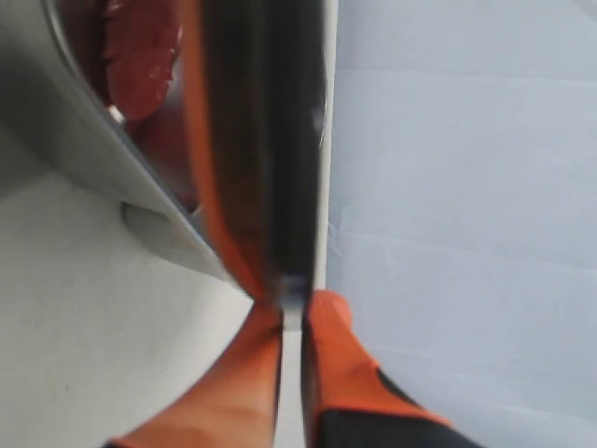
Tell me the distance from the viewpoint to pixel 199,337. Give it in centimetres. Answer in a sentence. Pixel 199,337 is at a depth of 32.0 cm.
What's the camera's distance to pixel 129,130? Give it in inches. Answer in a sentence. The depth of pixel 129,130 is 8.1 in.
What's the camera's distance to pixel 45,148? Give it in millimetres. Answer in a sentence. In camera coordinates, pixel 45,148 has a depth of 163 mm.
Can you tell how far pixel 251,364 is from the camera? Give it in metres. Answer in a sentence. The range from the camera to pixel 251,364 is 0.082 m.
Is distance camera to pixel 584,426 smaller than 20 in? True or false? False
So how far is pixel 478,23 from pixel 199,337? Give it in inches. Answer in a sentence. The distance separating pixel 478,23 and pixel 199,337 is roughly 19.4 in.
